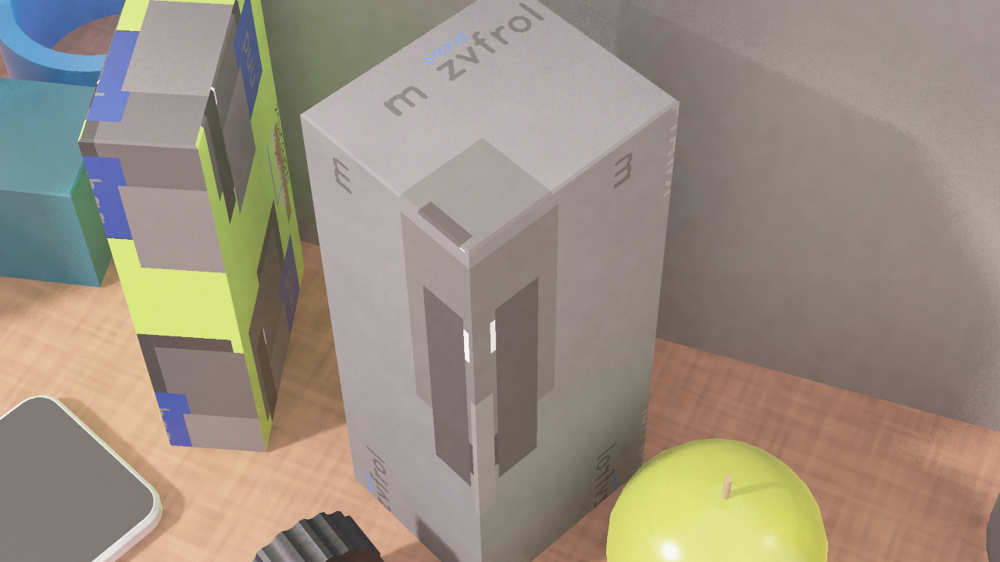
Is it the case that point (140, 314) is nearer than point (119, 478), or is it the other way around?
point (140, 314)

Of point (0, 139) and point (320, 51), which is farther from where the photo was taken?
point (0, 139)

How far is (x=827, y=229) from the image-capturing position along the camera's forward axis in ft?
1.873

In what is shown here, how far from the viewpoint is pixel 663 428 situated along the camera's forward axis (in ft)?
2.051

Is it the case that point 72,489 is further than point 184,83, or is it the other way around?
point 72,489

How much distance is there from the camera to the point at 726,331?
63.2 centimetres

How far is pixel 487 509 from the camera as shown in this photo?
536 millimetres

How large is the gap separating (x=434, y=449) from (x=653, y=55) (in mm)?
141

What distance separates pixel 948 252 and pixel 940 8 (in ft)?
0.341

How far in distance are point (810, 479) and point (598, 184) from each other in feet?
0.653

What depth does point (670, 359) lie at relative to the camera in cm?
64.4

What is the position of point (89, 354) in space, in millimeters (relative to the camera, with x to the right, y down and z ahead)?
(-156, 28, 648)

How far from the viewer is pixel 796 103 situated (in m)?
0.531

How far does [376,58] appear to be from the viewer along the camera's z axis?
58.2 centimetres

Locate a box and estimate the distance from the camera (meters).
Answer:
(494, 274), 0.448 meters

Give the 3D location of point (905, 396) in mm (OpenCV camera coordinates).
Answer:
(149, 42, 625)

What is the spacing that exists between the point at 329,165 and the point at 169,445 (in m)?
0.195

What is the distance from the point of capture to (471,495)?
531 millimetres
